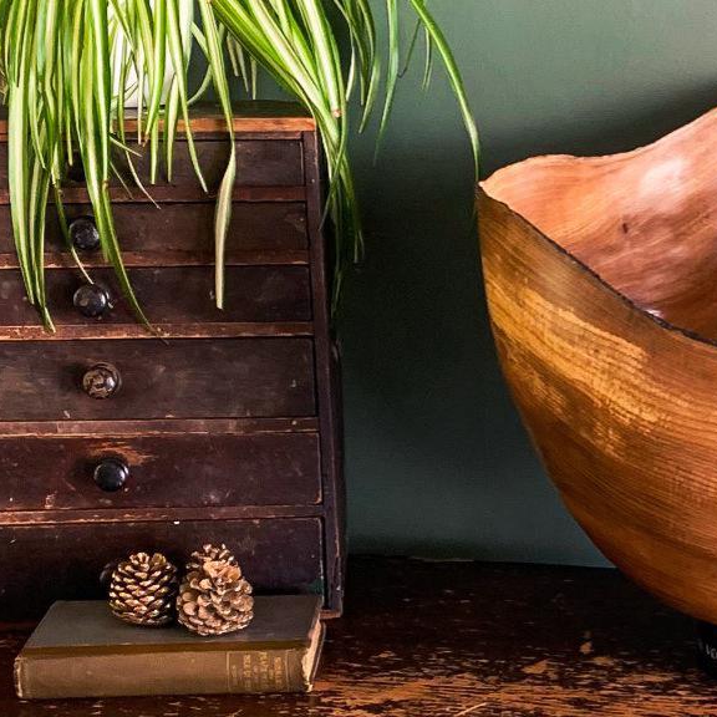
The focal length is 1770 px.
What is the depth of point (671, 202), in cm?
120.5
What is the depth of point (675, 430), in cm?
93.2
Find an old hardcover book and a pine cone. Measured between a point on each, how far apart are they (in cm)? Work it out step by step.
Old hardcover book: at (169, 654), depth: about 108.3 cm
Pine cone: at (215, 595), depth: about 109.9 cm
Gap across the image: about 4.2 cm
Depth gap = 109.9 - 108.3 = 1.6 cm
Straight-line distance = sqrt(gap across the image^2 + depth gap^2) = sqrt(4.2^2 + 1.6^2) = 4.5 cm
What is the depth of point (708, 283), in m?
1.230
